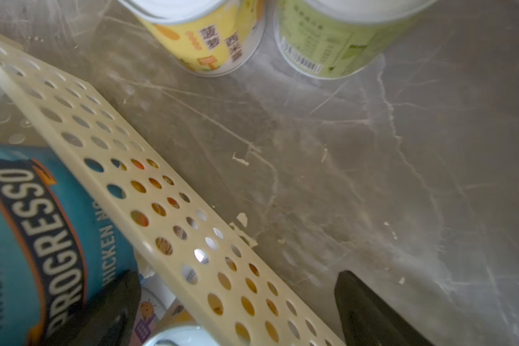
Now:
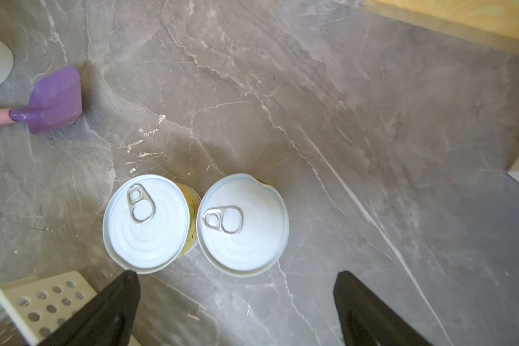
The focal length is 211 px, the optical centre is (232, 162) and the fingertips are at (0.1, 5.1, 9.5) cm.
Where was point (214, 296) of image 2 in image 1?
[273, 133]
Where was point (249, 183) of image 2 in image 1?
out of view
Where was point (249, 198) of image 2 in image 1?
out of view
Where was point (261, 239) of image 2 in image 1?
out of view
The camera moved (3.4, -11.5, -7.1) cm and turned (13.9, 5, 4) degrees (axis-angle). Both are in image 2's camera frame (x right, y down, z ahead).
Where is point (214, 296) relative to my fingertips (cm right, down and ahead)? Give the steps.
In image 1: (273, 133)
Lens distortion: small, but non-square pixels can throw off triangulation
Depth by eye ≈ 22.1 cm
Right of the camera ≈ -2.0 cm
Down from the camera ≈ 13.1 cm
Offset = (right, down, depth) - fingertips = (-2.0, 13.1, 22.1) - (0.1, 5.1, 9.5) = (-2.1, 8.0, 12.6) cm
If I closed now, would that point be between the fingertips? no
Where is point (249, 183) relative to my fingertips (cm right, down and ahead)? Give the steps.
In image 1: out of view, so can't triangulate
Depth by eye ≈ 17.8 cm
Right of the camera = (x - centre x) * depth / focal length = (249 - 232) * 17.8 / 211 = 1.4 cm
Down from the camera = (y - centre y) * depth / focal length = (183 - 162) * 17.8 / 211 = 1.8 cm
Offset = (right, down, depth) - fingertips = (1.4, 1.8, 17.8) - (0.1, 5.1, 9.5) = (1.3, -3.3, 8.3) cm
If I closed now, would that point be between the fingertips? no
